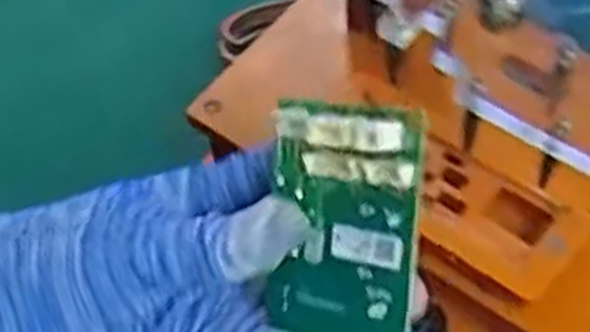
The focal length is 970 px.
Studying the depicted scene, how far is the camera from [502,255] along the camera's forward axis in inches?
15.76

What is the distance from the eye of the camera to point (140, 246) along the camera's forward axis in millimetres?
323

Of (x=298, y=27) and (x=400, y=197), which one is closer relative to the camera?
(x=400, y=197)

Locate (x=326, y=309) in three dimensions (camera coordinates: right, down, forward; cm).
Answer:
(1.0, 4.7, 31.8)

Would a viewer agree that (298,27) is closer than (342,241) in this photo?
No

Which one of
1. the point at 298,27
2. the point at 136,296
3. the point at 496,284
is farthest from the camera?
the point at 298,27

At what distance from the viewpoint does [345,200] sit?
311 mm

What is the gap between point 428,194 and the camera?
0.41 metres

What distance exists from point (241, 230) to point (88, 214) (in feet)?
0.18

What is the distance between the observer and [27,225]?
1.111 ft

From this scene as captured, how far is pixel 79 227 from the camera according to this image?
0.33 metres

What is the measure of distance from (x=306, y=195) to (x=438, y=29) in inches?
3.40

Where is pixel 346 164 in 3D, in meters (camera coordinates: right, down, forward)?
(0.016, 0.000, 0.304)

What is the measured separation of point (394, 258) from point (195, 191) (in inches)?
3.26

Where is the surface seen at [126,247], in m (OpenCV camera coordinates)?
(-0.056, 0.027, 0.323)

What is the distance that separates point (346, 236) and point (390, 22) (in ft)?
0.28

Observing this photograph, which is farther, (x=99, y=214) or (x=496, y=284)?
(x=496, y=284)

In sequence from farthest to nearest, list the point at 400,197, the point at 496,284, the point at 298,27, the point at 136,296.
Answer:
the point at 298,27, the point at 496,284, the point at 136,296, the point at 400,197

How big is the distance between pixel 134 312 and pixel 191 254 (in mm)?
34

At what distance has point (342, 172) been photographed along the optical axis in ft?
1.00

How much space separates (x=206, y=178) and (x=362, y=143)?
81 mm

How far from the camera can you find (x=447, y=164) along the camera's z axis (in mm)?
419

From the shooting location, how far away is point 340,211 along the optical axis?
1.027ft
